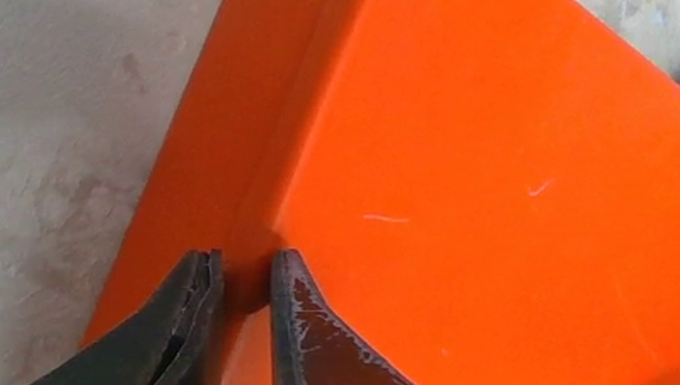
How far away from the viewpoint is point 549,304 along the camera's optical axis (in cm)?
20.4

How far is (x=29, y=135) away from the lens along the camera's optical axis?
173 millimetres

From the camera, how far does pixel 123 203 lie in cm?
19.3

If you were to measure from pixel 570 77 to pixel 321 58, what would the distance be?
0.240ft

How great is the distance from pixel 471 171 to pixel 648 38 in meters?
0.198

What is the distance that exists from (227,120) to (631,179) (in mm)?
117

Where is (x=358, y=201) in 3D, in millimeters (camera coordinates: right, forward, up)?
(4, 159, -2)

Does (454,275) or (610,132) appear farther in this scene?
(610,132)

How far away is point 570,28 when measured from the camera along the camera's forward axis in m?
0.187

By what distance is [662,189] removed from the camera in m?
0.223

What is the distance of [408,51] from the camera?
0.159 metres

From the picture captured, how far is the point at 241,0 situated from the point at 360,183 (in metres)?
0.065

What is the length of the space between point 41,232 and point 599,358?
0.529 ft

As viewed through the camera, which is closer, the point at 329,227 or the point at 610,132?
the point at 329,227

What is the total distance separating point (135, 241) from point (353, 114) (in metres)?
0.072

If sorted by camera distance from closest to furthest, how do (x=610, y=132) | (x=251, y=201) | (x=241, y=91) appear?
(x=251, y=201), (x=241, y=91), (x=610, y=132)

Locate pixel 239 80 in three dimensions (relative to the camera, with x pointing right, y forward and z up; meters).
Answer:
(-0.025, 0.176, 0.027)

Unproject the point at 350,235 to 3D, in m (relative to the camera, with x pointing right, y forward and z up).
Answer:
(0.002, 0.160, -0.009)

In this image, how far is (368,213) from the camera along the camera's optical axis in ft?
0.530

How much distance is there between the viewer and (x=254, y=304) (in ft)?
0.485

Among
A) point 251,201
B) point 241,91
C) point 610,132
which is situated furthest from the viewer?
point 610,132

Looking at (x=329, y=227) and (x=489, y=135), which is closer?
(x=329, y=227)

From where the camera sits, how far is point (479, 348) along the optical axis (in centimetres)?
19.3
